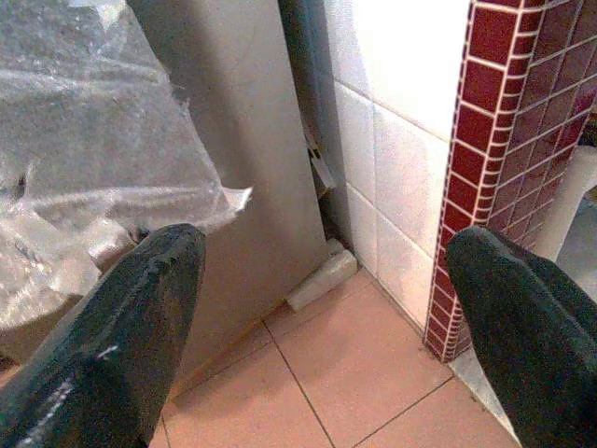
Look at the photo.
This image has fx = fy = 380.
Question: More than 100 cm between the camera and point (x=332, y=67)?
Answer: no

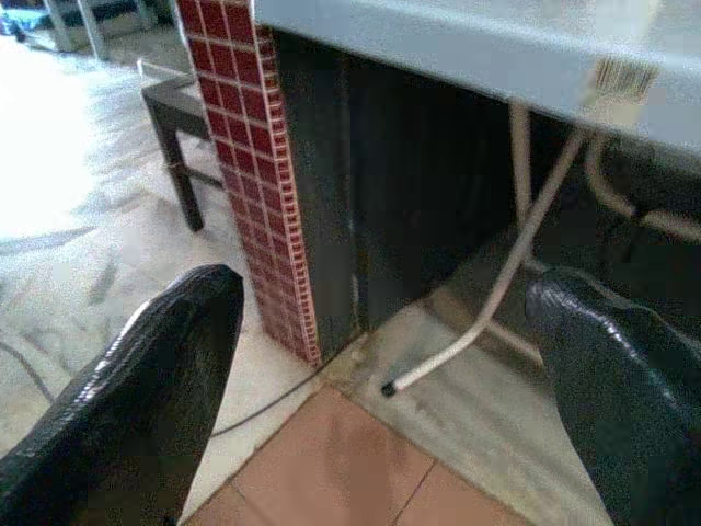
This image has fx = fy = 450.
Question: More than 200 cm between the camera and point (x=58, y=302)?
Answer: no

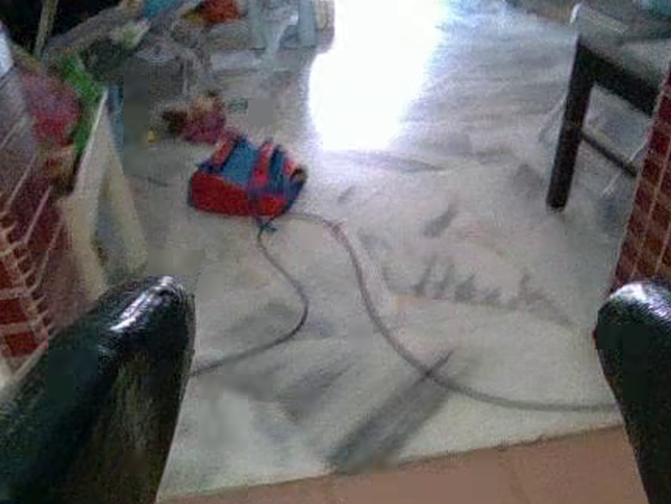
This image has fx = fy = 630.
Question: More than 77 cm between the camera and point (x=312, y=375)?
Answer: yes

